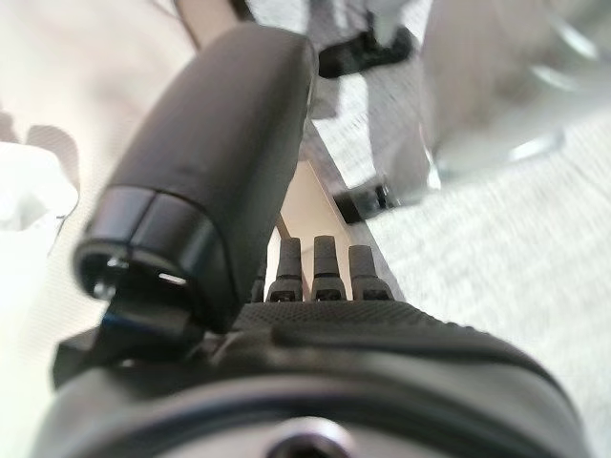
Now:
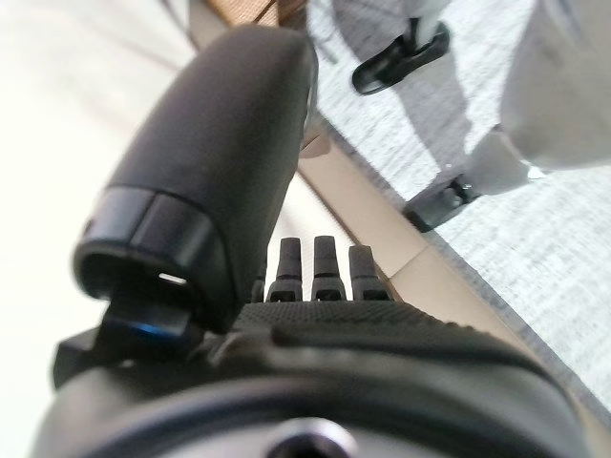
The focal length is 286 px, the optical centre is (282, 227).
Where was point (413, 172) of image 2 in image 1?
[366, 169]
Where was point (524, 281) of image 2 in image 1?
[434, 296]
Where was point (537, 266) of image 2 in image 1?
[449, 286]
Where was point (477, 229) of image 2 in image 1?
[407, 239]
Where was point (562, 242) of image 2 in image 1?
[478, 269]
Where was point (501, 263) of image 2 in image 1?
[419, 276]
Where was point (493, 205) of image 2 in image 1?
[426, 219]
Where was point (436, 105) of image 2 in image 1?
[403, 109]
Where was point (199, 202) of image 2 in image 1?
on the gripper
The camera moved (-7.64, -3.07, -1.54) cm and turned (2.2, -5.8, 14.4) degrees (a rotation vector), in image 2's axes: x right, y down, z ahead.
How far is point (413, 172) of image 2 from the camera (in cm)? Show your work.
Same point in image 1: (366, 169)
Lens distortion: small
Corrected for the turn = (366, 169) rotated by (-2.2, 5.8, -14.4) degrees = (381, 155)
Parallax in x = 381 − 413 = -32 px
Pixels from centre = 381 − 282 = 99 px
Depth = (focal length × move right − pixels from centre × move ahead) ÷ parallax = (286 × (-7.64) − 99 × (-1.54)) ÷ (-32) = (-2185.04 − (-152.46)) ÷ (-32) = -2032.58 ÷ (-32) = 63.5 cm
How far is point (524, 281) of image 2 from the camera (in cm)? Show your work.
Same point in image 1: (434, 296)
Lens distortion: small
Corrected for the turn = (434, 296) rotated by (-2.2, 5.8, -14.4) degrees = (490, 266)
Parallax in x = 490 − 524 = -34 px
Pixels from centre = 490 − 282 = 208 px
Depth = (focal length × move right − pixels from centre × move ahead) ÷ parallax = (286 × (-7.64) − 208 × (-1.54)) ÷ (-34) = (-2185.04 − (-320.32)) ÷ (-34) = -1864.72 ÷ (-34) = 54.8 cm
